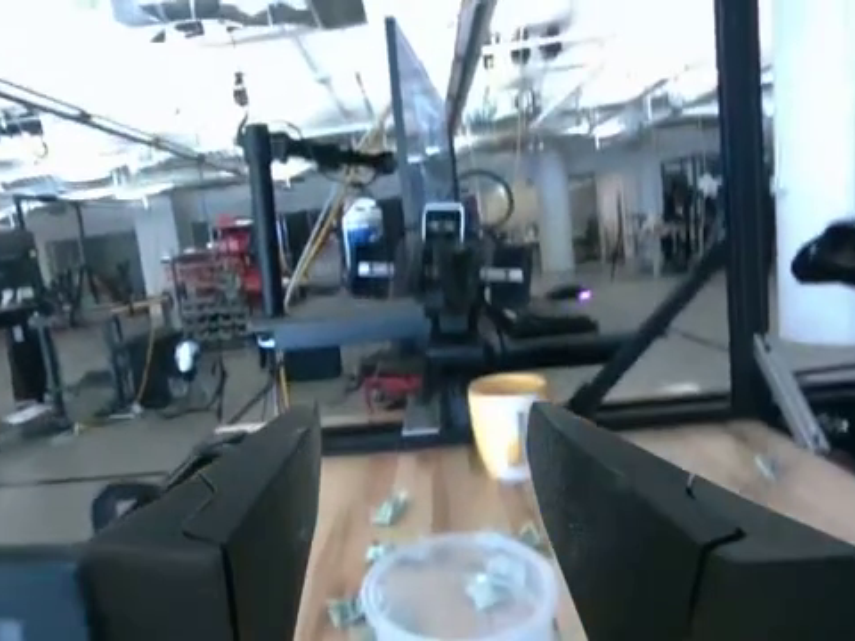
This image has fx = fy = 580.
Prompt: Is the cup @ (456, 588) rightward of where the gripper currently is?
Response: yes

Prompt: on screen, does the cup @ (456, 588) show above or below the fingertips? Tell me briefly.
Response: In the picture, the cup @ (456, 588) is below the fingertips.

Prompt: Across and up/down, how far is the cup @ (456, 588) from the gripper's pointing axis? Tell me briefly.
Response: Shift 1.6 inches to the right and 8.6 inches down.

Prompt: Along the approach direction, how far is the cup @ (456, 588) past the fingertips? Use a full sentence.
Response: The forward offset of the cup @ (456, 588) from the gripper's fingertips along the approach axis is 7.2 inches.

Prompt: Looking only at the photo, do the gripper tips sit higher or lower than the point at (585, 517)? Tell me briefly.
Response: The gripper tips are higher in the photo.

